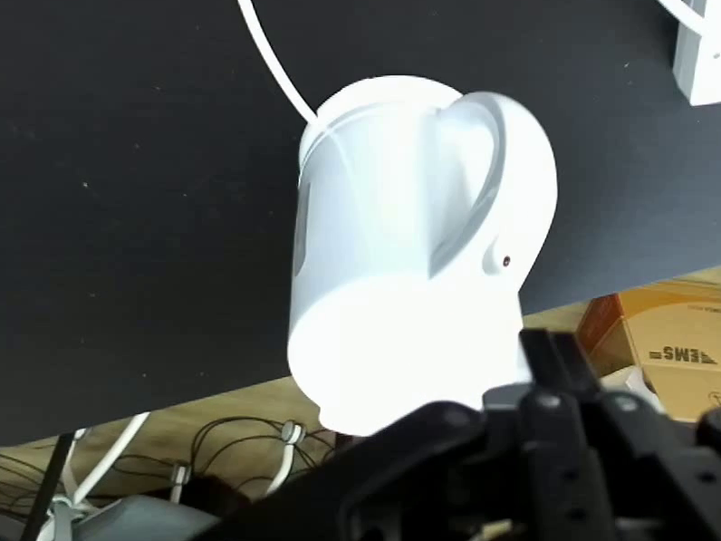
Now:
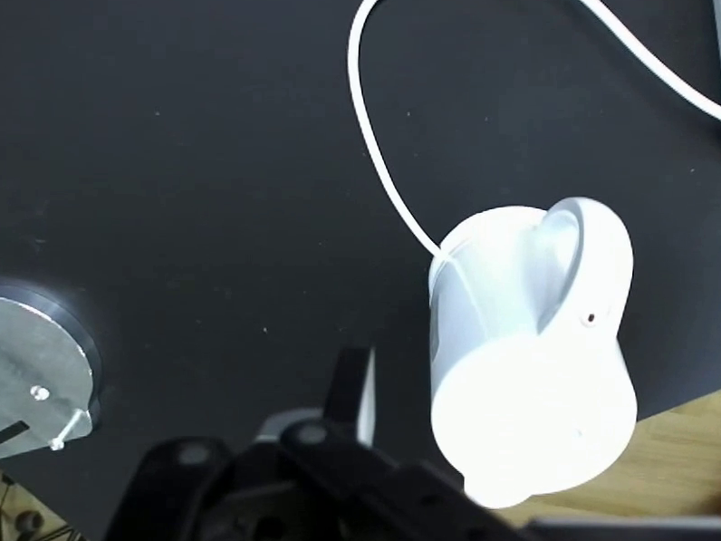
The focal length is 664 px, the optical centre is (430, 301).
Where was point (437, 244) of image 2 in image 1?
[314, 109]
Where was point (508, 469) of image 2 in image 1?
[375, 406]
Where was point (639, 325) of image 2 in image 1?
hidden
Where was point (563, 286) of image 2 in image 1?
[471, 219]
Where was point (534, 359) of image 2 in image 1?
[422, 303]
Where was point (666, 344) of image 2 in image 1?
[556, 249]
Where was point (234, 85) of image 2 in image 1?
out of view
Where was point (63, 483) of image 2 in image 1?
out of view
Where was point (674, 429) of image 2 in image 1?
hidden
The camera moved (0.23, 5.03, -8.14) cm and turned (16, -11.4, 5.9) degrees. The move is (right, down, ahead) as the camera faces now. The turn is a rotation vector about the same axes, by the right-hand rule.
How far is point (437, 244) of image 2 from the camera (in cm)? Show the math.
Same point in image 1: (314, 109)
Lens distortion: small
Without the rotation = (314, 109) rotated by (-16, 11.4, -5.9) degrees = (441, 307)
Parallax in y = 307 − 244 = 63 px
Pixels from centre = 307 − 301 = 6 px
Depth = (focal length × move down − pixels from centre × move ahead) / parallax = (664 × 5.03 − 6 × (-8.14)) / 63 = (3339.92 − (-48.84)) / 63 = 3388.76 / 63 = 53.8 cm
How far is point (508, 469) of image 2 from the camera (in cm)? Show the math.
Same point in image 1: (375, 406)
Lens distortion: small
Without the rotation = (375, 406) rotated by (-16, 11.4, -5.9) degrees = (532, 610)
Parallax in y = 610 − 469 = 141 px
Pixels from centre = 610 − 301 = 309 px
Depth = (focal length × move down − pixels from centre × move ahead) / parallax = (664 × 5.03 − 309 × (-8.14)) / 141 = (3339.92 − (-2515.26)) / 141 = 5855.18 / 141 = 41.5 cm
